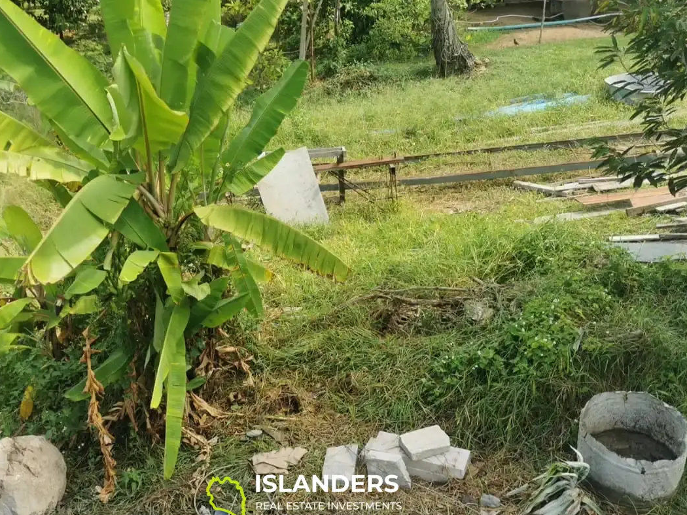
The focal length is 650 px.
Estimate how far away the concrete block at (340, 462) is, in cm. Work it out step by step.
Edges: (324, 460), (357, 460)
Real size ≈ 18.3 cm
Size in pixels = 357 - 324 = 33 px
Distance = focal length * real size / size in pixels = 650 * 18.3 / 33 = 360.5 cm
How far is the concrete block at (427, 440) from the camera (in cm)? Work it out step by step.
Edges: (402, 449), (448, 436)
Real size ≈ 26.3 cm
Size in pixels = sqrt((448 - 402)^2 + (449 - 436)^2) = 48 px
Distance = focal length * real size / size in pixels = 650 * 26.3 / 48 = 356.1 cm
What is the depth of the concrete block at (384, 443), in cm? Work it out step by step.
Edges: (362, 451), (401, 451)
Real size ≈ 22.0 cm
Size in pixels = 401 - 362 = 39 px
Distance = focal length * real size / size in pixels = 650 * 22.0 / 39 = 366.7 cm
